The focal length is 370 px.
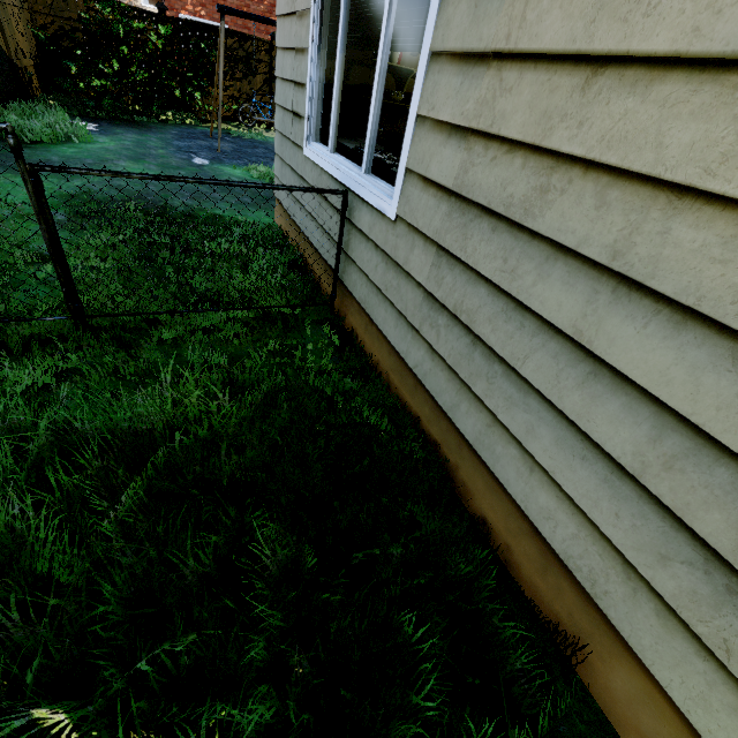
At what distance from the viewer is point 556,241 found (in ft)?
4.29

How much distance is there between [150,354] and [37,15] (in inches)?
508

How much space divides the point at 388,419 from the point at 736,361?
5.15 ft

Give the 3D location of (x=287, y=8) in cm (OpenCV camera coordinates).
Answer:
(-77, -344, 352)

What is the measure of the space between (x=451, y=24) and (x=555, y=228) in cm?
111

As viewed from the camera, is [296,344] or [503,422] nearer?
[503,422]

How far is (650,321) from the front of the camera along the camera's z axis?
1062 mm

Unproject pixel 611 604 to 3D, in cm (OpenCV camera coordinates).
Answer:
(84, 81, 127)

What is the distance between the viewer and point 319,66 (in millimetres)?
3148

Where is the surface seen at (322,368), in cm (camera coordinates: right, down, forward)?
(-34, 0, 270)

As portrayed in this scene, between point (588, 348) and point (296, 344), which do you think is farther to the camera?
point (296, 344)

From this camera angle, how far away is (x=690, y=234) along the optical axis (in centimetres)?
96

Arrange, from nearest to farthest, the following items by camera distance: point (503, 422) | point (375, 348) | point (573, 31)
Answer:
point (573, 31)
point (503, 422)
point (375, 348)

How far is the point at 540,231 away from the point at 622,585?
1250 millimetres

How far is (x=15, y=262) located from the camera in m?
3.12

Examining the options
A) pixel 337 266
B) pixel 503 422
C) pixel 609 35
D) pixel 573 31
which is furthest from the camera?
pixel 337 266

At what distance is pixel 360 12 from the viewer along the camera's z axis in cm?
261

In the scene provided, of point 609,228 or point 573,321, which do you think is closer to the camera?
point 609,228

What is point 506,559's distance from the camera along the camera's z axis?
175cm

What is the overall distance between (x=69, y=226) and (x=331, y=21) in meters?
3.16

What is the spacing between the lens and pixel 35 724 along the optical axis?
112cm

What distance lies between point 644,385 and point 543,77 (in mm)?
1088

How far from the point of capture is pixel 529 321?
1447mm
